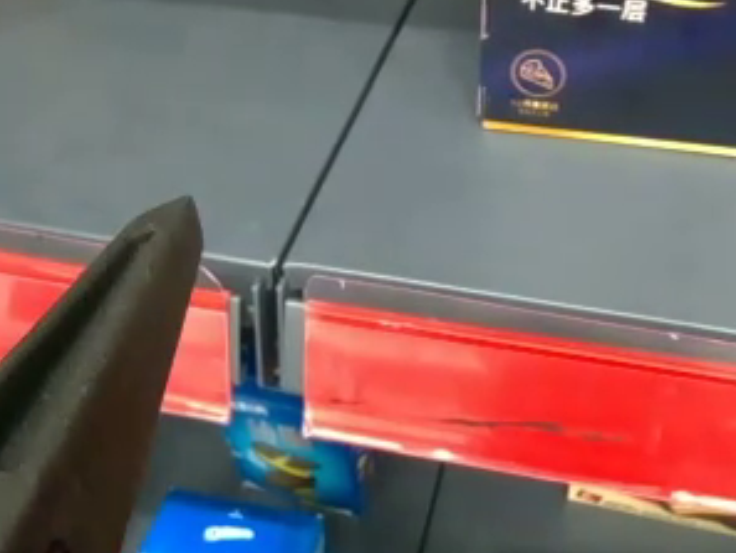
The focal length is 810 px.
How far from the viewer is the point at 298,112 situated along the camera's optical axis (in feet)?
0.946

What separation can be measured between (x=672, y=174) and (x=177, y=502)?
384 mm

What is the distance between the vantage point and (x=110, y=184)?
26.8 cm

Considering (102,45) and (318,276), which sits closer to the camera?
(318,276)

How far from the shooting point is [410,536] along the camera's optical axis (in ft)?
2.048

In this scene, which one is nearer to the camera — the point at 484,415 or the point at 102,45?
the point at 484,415

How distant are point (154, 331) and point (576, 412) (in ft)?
0.474

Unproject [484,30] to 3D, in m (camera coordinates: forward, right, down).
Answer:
(0.250, 0.037, -0.077)

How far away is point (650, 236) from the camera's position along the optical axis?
23.6 centimetres

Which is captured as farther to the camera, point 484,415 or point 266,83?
point 266,83

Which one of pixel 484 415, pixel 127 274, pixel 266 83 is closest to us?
pixel 127 274

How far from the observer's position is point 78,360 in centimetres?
9.2

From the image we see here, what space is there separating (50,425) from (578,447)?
17.0 centimetres

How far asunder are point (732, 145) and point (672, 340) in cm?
8.9

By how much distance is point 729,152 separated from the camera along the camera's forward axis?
0.856ft

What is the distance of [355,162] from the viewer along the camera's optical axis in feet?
0.878

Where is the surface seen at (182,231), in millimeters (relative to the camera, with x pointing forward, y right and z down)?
(117, -26, -6)

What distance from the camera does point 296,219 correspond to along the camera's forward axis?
25.1 cm

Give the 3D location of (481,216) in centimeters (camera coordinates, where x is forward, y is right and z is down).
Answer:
(24.6, 3.5, -1.9)

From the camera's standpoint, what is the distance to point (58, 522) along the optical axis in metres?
0.080

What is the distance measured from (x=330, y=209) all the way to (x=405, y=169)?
2.9 cm

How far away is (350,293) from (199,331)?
49 millimetres

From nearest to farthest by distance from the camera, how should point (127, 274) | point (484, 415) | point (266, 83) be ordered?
point (127, 274), point (484, 415), point (266, 83)
